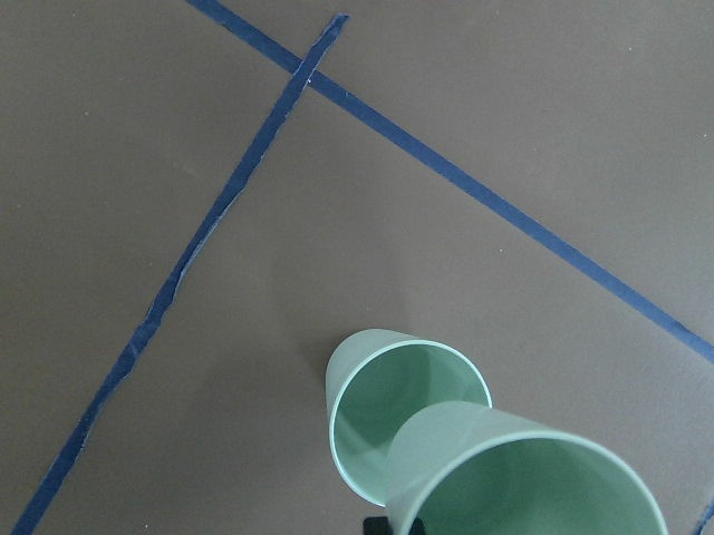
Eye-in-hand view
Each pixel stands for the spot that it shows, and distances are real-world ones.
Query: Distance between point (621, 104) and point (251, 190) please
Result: ~23.5cm.
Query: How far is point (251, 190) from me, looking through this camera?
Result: ~28.4cm.
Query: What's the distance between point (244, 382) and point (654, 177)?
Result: ~28.5cm.
